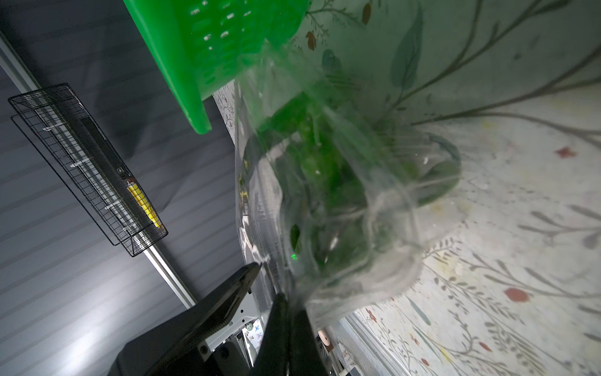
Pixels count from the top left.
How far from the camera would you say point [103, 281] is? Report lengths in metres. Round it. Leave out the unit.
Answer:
0.63
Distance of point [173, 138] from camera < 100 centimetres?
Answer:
yes
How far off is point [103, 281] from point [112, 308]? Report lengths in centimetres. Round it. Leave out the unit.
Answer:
10
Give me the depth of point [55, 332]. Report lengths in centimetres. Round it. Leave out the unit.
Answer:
62
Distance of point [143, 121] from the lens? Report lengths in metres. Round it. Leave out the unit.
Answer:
0.58
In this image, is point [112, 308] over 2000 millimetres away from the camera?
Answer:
no
